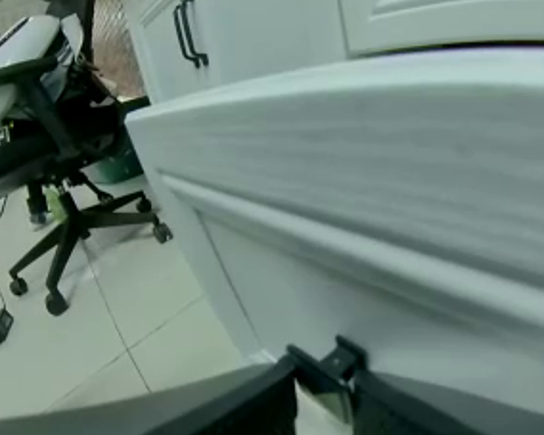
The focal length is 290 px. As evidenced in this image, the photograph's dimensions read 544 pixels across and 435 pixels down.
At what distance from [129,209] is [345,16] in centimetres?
125.4

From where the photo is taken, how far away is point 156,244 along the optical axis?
3.190 ft

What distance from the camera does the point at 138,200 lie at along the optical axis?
1.274m

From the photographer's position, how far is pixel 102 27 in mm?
2127

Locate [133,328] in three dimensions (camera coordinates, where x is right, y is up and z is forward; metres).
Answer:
(-0.328, -0.254, 0.639)

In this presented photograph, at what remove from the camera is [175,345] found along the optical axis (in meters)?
0.563

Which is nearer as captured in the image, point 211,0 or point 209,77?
point 211,0

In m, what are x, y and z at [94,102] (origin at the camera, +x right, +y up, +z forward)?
(-0.559, 0.350, 0.827)

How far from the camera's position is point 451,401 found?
0.064m

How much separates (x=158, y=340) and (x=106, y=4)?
2.520 meters

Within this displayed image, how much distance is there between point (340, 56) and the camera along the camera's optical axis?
25.4 centimetres

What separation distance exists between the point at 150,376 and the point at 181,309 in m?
0.173

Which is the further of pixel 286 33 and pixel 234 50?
pixel 234 50

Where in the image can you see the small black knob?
[336,361]

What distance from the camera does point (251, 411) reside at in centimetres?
7.8

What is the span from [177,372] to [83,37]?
92.9 cm

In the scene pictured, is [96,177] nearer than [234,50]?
No

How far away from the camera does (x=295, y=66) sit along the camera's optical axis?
0.999ft
